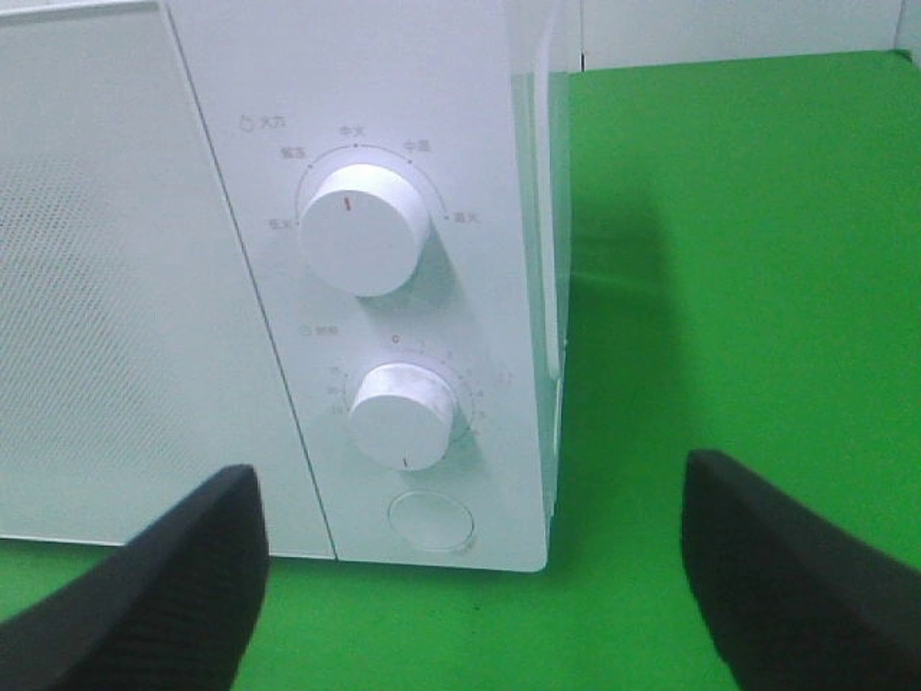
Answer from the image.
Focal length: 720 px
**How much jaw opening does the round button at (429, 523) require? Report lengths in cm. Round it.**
Measured across, the round button at (429, 523) comes to 3 centimeters.

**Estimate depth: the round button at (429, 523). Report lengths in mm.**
The distance between the lens and the round button at (429, 523) is 289 millimeters.

